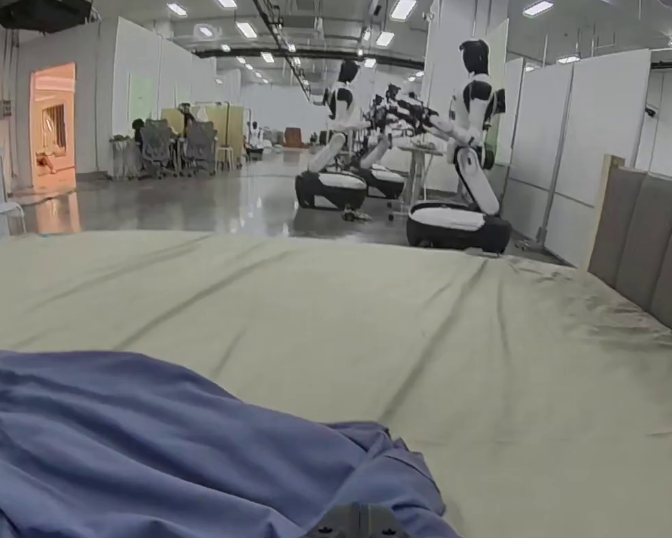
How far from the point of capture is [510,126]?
13.455ft

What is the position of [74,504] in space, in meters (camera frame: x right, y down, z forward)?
(-0.213, 0.173, 0.226)

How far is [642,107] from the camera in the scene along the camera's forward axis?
195.9 cm

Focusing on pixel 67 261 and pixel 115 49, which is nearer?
pixel 67 261

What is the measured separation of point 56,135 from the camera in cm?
657.1

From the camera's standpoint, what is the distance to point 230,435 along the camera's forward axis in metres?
0.320

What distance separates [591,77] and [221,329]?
135.06 inches

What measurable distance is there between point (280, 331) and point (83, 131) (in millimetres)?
8006

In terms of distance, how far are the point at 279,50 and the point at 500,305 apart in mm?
8497

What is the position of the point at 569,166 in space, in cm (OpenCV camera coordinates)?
(195.1, -95.7, 291.6)

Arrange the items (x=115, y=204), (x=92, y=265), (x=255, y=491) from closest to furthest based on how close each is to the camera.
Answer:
(x=255, y=491) < (x=92, y=265) < (x=115, y=204)

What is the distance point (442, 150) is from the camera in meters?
3.764

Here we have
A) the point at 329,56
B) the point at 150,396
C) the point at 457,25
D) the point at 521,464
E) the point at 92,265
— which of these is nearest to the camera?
the point at 521,464

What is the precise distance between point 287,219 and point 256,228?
47.3 centimetres

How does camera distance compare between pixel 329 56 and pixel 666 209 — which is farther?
pixel 329 56

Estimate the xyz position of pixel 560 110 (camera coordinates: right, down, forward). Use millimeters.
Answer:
(1984, -1536, 3057)

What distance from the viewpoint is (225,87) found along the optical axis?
7887 millimetres

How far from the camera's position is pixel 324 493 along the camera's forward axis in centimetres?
26.5

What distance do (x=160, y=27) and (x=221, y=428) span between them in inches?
388.55

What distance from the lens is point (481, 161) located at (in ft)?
8.462

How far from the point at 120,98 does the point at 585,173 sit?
742.4 cm

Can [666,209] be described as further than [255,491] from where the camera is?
Yes

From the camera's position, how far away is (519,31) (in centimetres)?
802.1
